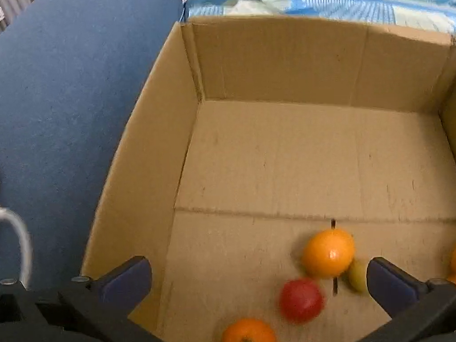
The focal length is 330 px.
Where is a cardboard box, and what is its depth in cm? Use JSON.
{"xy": [266, 130], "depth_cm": 32.4}
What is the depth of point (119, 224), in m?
0.18
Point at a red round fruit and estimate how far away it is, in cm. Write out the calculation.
Position in the image: (300, 297)
Opposite edges: (279, 304), (323, 297)
Size in the image = √((323 - 279)² + (304 - 297)²) = 45 px
True size ≈ 3.2 cm
Depth = focal length · true size / size in the image = 330 · 3.2 / 45 = 23.5 cm
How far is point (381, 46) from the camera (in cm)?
27.3
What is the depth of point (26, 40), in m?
0.23
